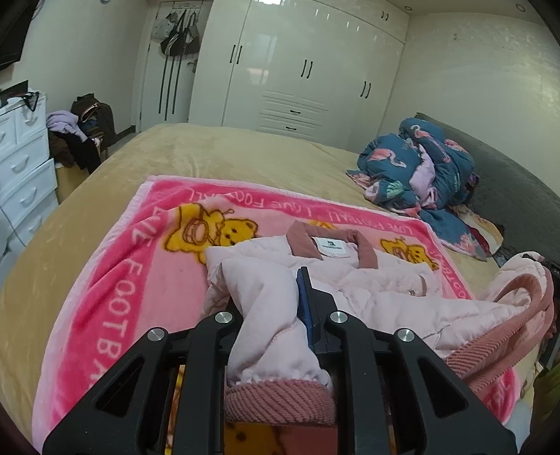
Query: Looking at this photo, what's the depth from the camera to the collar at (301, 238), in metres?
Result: 0.484 m
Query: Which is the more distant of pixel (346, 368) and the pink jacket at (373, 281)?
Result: the pink jacket at (373, 281)
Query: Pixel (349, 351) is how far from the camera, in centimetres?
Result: 6.3 cm
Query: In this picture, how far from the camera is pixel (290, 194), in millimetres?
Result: 729 mm
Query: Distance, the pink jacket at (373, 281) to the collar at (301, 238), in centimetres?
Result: 18.2 cm
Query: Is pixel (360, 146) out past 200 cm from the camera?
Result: yep
